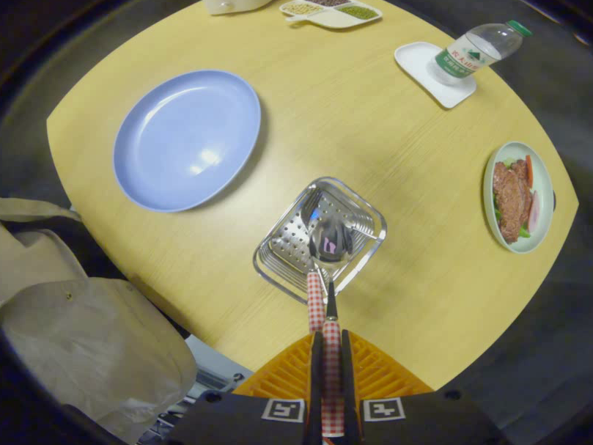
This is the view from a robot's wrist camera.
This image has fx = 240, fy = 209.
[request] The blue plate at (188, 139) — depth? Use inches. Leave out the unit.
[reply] 11.1
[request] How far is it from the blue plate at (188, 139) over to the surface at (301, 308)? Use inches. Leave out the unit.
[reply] 11.9
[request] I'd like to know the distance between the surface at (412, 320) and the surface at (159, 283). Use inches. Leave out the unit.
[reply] 15.3
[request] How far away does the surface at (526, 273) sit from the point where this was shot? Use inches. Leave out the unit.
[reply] 10.8
